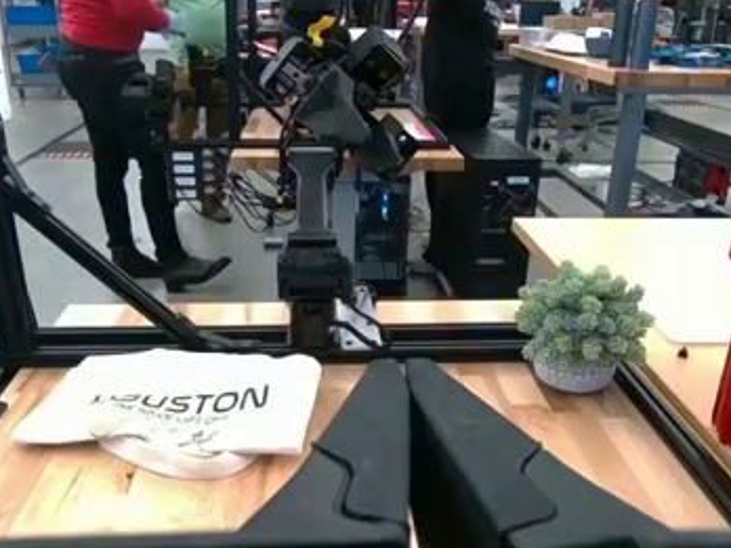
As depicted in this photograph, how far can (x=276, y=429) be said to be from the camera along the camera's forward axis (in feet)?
2.303

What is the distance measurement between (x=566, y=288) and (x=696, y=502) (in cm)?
25.7

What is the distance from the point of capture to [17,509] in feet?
1.973

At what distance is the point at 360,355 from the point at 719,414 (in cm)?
41.2

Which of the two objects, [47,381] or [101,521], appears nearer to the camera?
[101,521]

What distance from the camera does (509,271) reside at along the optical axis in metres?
2.912

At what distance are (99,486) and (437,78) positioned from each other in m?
2.564

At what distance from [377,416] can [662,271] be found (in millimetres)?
1197

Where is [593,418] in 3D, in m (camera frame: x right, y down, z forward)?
(0.254, 0.162, 0.766)

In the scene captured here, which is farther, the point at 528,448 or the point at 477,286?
the point at 477,286

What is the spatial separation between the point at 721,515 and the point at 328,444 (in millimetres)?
663

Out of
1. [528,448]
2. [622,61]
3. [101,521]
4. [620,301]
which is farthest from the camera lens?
[622,61]

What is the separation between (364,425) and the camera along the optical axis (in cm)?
8.1

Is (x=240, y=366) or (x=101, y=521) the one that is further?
(x=240, y=366)

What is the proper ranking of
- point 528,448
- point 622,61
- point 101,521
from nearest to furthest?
point 528,448 < point 101,521 < point 622,61

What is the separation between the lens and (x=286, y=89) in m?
0.631

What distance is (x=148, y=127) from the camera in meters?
2.720

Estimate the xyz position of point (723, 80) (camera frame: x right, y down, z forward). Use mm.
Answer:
(1219, -658, 2367)

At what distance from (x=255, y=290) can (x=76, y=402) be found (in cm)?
222.9

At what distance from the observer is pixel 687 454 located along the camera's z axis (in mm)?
697

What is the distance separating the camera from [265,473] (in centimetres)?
66.3

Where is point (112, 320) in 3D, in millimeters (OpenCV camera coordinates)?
(-365, 67, 967)

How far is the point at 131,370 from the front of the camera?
817 mm
